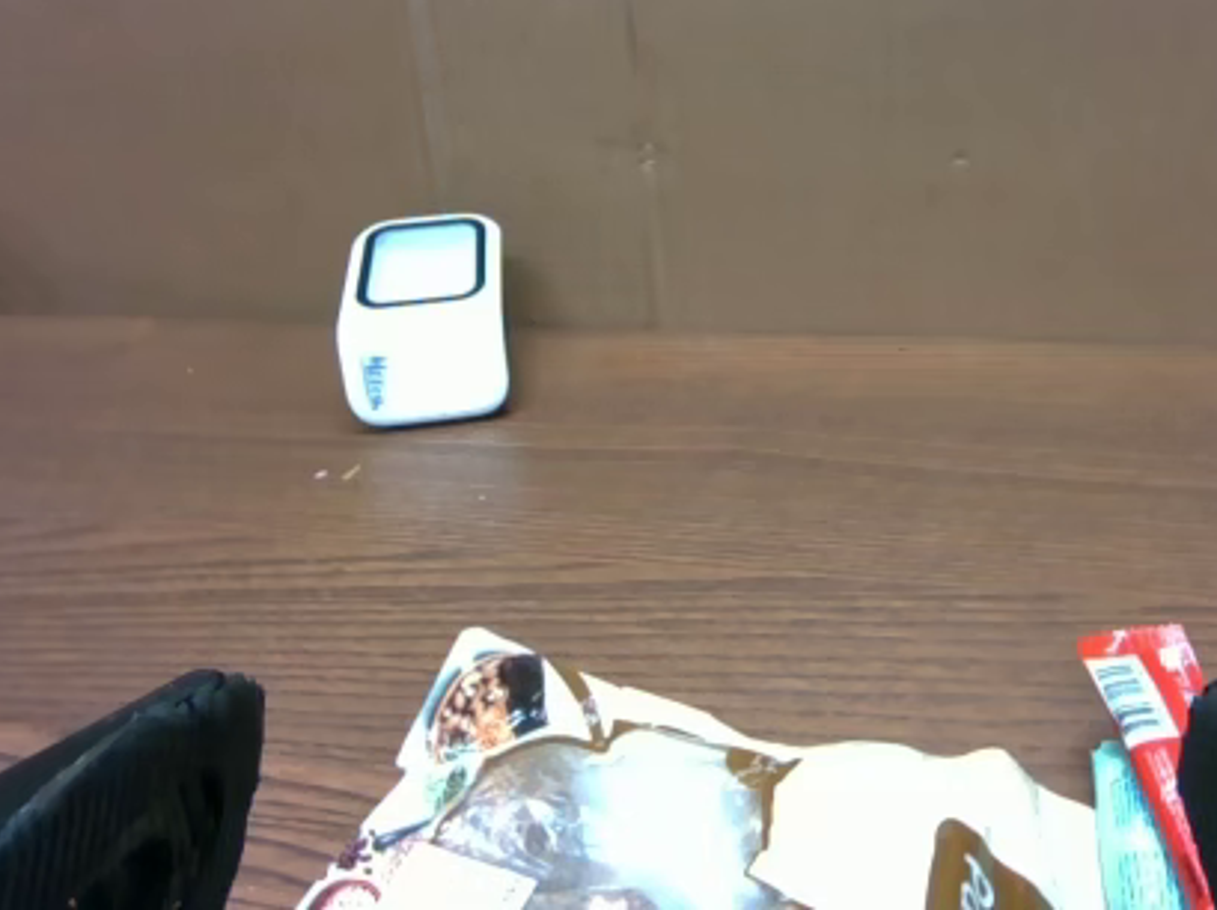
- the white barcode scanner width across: 9 cm.
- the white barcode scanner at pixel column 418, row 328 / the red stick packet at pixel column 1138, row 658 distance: 39 cm.
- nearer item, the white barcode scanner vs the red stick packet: The red stick packet.
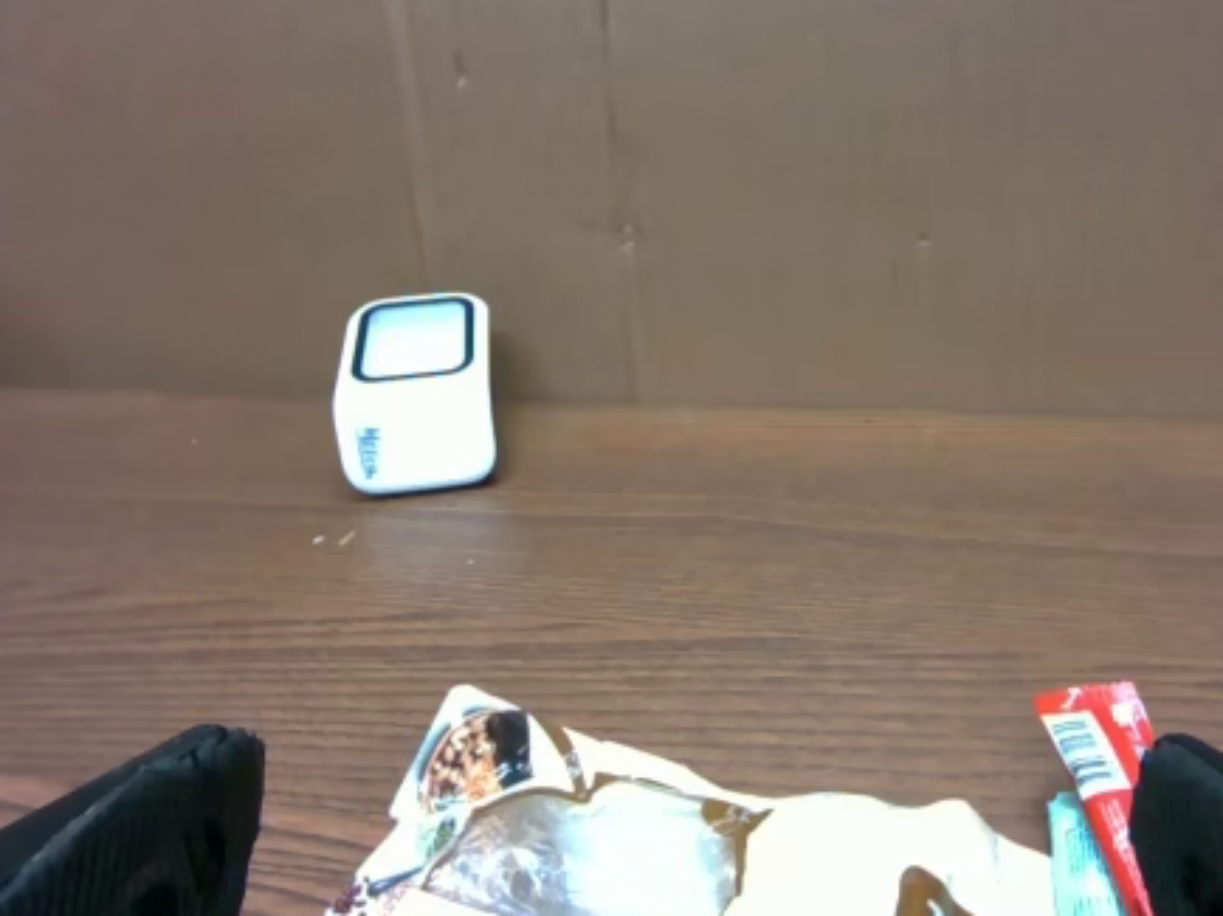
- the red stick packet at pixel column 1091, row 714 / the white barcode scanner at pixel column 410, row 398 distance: 39 cm.
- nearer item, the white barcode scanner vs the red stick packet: The red stick packet.
